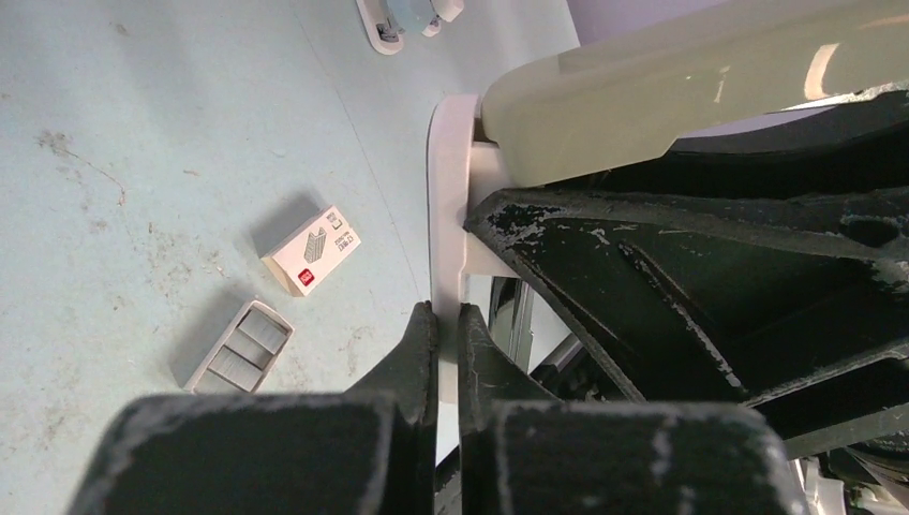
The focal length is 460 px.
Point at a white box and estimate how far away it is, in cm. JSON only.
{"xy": [304, 258], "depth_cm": 27.2}
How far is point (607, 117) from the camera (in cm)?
9.6
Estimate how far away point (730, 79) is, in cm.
9.1
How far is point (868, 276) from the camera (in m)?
0.095
